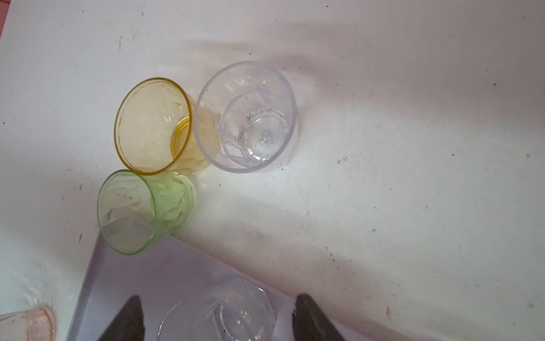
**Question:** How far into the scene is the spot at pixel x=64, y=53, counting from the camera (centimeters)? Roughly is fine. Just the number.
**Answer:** 38

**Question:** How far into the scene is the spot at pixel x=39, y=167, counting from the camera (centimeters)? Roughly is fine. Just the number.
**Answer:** 37

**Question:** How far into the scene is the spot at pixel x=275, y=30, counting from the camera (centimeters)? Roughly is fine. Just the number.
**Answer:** 32

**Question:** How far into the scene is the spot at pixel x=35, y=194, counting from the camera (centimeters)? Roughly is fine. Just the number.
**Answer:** 36

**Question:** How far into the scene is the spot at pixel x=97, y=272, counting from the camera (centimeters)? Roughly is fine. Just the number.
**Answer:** 33

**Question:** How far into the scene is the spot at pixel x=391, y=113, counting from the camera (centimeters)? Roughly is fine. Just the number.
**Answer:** 29

